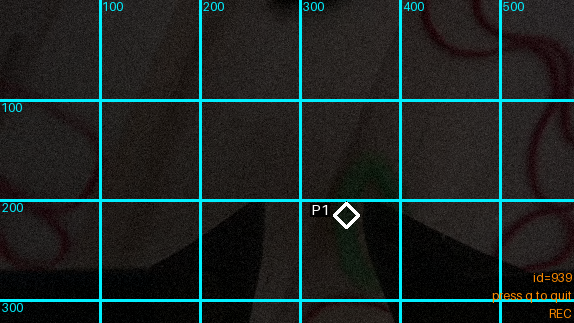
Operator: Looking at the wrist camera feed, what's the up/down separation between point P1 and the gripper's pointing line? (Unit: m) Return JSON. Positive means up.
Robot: {"up_m": -0.011}
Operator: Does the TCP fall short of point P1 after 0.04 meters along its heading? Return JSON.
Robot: {"value": false}
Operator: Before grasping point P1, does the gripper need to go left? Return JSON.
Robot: {"value": false}
